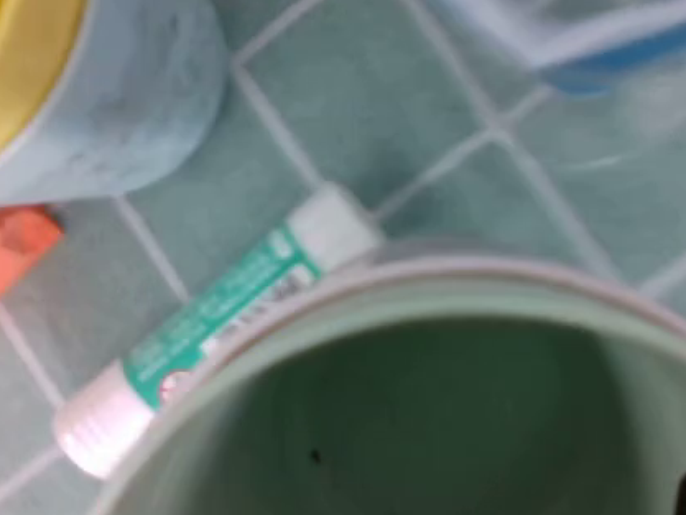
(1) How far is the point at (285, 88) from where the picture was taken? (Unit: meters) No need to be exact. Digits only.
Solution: 0.25
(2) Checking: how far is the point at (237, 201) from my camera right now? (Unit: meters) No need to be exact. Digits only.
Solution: 0.25
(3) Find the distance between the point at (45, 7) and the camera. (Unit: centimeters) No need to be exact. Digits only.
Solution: 14
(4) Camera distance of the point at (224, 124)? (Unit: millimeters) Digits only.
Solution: 253
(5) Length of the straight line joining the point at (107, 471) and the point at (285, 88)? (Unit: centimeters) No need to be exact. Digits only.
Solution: 10
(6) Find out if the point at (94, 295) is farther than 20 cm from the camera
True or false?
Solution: true
